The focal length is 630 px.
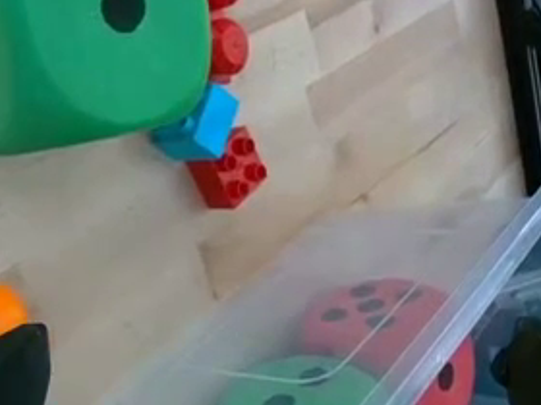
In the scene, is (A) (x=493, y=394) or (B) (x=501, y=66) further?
(B) (x=501, y=66)

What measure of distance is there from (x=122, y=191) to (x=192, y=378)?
0.095 m

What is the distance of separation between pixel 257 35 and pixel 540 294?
0.220 metres

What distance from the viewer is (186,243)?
0.325 meters

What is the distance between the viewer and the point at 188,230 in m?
0.326

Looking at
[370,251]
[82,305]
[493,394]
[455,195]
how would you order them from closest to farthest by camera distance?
1. [82,305]
2. [370,251]
3. [493,394]
4. [455,195]

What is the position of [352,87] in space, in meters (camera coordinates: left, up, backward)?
(-0.054, 0.077, -0.434)

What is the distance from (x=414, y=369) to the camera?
21.2 cm

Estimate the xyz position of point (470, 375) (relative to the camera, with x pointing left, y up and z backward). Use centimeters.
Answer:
(-12.3, -10.7, -39.3)

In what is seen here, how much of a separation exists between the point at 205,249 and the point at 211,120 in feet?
0.248

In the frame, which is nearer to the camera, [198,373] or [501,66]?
[198,373]

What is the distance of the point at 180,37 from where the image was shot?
0.723ft

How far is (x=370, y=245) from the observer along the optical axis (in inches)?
14.10

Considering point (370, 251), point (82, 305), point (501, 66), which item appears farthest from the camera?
point (501, 66)

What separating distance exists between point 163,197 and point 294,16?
0.150 meters

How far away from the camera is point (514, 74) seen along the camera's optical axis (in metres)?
0.627

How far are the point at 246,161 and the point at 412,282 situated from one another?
105 millimetres

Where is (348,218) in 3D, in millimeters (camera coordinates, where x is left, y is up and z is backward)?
(-50, -11, -417)

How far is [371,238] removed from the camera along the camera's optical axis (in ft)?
1.204

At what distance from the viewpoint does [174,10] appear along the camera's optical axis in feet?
0.717

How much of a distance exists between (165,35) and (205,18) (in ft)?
0.070

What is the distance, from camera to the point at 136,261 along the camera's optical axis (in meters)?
0.301

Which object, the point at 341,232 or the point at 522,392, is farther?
the point at 341,232
